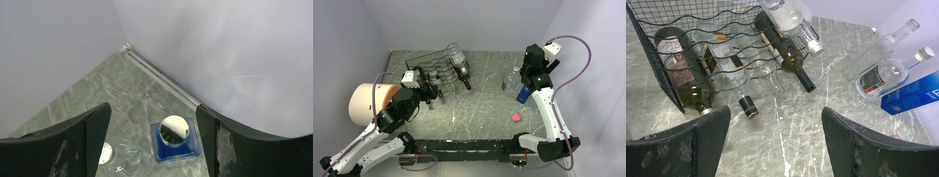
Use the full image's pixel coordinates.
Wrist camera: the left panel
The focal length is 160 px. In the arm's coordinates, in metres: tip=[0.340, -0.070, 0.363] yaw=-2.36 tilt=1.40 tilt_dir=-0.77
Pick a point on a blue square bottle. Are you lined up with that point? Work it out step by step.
Blue square bottle: at (176, 149)
Spot straight below the gripper: (160, 129)
Offset right in the image ≈ 0.021 m
Offset up in the image ≈ -0.026 m
Image right, in the arm's axes = (cos(yaw), sin(yaw)) = (cos(-2.36), sin(-2.36)) = (-0.710, -0.704)
Image up, in the arm's axes = (-sin(yaw), cos(yaw)) = (0.704, -0.710)
Move = offset right * image right + offset up * image up = 0.021 * (-0.710, -0.704) + (-0.026) * (0.704, -0.710) = (-0.033, 0.004) m
New position = tip + move = (0.340, -0.070) + (-0.033, 0.004) = (0.307, -0.066) m
Distance to move = sqrt((-0.033)^2 + 0.004^2) = 0.033 m
Lined up (within 0.02 m)? 0.033 >= 0.02, so no
